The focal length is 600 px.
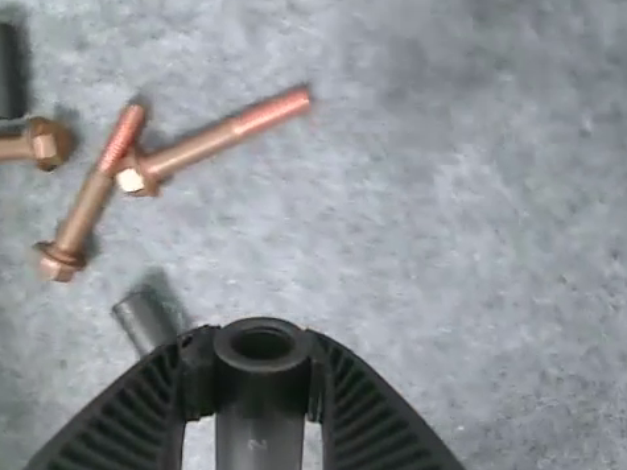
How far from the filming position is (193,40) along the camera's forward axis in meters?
0.22

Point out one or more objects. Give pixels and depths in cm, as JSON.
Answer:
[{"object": "black sleeve", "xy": [260, 441], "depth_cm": 12.0}, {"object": "bolt", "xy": [213, 137], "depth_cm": 21.8}, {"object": "tabletop", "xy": [494, 132], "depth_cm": 22.0}]

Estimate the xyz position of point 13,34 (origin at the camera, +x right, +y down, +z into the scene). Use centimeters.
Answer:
(-11.2, -7.5, 22.0)

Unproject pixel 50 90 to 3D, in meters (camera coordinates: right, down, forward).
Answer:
(-0.101, -0.056, 0.227)

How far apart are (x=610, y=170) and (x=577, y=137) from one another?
0.65 inches

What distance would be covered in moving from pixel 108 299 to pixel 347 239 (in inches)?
3.97

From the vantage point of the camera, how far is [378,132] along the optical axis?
0.732ft

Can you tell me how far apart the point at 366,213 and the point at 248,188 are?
0.05m

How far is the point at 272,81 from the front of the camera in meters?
0.22

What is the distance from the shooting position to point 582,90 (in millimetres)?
216

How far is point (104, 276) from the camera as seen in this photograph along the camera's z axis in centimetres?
24.0

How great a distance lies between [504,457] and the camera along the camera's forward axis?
24.1 centimetres

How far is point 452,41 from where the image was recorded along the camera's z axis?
216 millimetres

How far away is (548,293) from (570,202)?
34mm

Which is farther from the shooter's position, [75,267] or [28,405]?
[28,405]

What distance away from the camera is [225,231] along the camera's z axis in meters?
0.23
